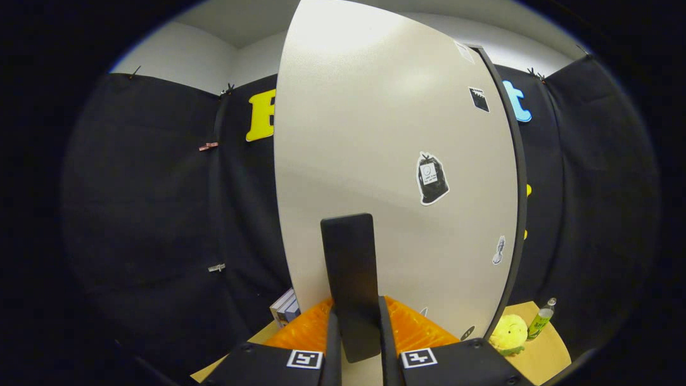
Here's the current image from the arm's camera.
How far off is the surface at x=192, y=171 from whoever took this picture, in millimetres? 773 millimetres
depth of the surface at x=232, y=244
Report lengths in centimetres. 89.1 centimetres
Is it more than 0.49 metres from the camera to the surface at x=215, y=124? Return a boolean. True
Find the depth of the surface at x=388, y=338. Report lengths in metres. 0.075 metres
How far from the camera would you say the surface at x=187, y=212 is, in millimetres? 735 millimetres
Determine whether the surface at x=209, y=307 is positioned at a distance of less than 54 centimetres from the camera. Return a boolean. False
